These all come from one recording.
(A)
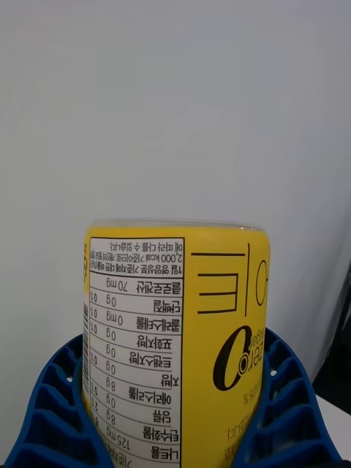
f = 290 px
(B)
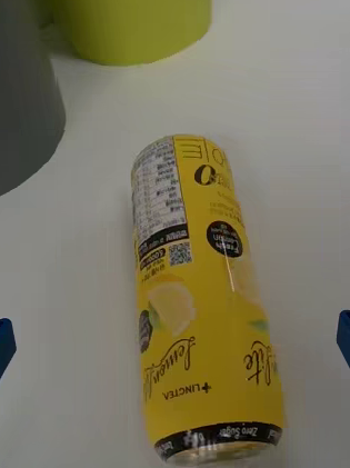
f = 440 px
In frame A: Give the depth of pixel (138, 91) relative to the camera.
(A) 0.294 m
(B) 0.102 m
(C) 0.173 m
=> (A)
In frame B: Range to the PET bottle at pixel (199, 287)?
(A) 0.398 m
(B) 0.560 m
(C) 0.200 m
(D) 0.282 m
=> (C)
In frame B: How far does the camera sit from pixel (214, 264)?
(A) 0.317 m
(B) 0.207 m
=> (B)
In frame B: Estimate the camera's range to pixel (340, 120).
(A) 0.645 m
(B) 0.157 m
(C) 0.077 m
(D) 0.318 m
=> (D)
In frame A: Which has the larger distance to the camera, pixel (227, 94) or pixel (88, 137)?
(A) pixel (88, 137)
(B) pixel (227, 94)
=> (B)
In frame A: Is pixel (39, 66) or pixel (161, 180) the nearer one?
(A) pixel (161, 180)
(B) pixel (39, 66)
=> (B)
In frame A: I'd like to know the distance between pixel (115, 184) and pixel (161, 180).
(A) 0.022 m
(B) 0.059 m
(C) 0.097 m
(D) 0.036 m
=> (B)
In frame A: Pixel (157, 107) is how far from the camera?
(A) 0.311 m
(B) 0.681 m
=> (A)
